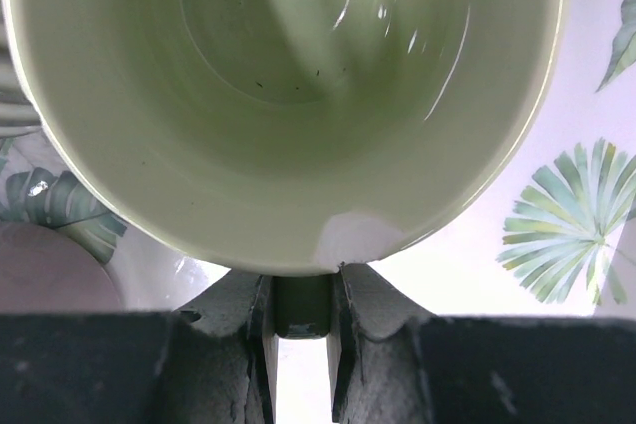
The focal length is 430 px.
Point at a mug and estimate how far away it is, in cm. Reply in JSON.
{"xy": [285, 91], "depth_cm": 14.4}
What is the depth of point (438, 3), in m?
0.117
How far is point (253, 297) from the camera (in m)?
0.084
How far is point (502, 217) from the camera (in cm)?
17.6
